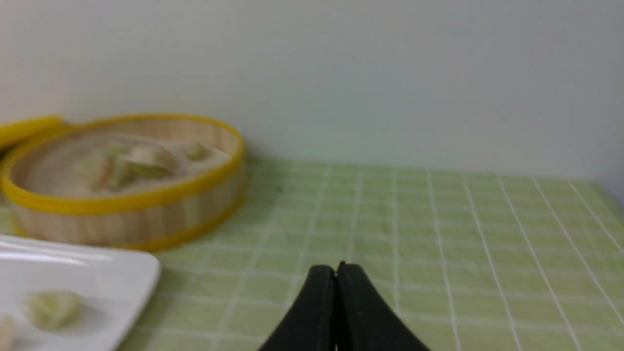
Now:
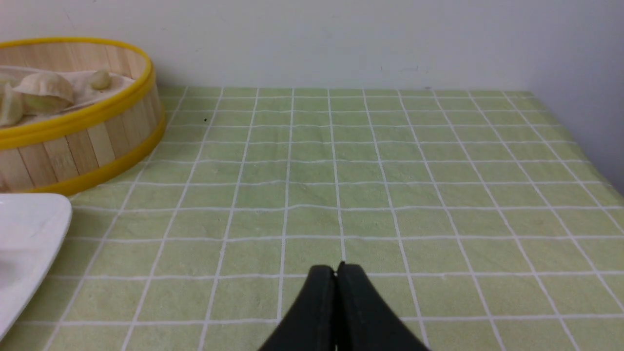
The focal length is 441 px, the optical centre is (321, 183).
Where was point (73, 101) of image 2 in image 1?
[171, 170]
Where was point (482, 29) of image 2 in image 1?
[548, 120]
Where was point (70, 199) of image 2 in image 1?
[158, 257]
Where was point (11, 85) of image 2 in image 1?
[121, 152]
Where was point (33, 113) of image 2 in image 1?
[137, 178]
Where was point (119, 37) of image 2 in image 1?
[213, 115]
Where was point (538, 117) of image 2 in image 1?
[607, 208]
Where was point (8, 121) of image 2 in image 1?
[115, 183]
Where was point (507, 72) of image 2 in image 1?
[575, 161]
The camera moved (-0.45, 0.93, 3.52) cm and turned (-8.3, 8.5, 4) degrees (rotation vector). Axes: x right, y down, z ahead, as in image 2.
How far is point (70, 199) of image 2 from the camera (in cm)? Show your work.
Match in image 1: (158, 257)
Lens distortion: small
Corrected for the turn = (158, 257) rotated by (8.3, -8.5, -4) degrees = (86, 209)
Disparity in x = 86 - 70 = 16 px
Pixels from centre = 86 - 321 = -235 px
Depth = (focal length * move right - pixels from centre * move ahead) / disparity = (441 * (-0.45) - (-235) * 3.52) / 16 = (-198.45 - (-827.2)) / 16 = 628.75 / 16 = 39.3 cm
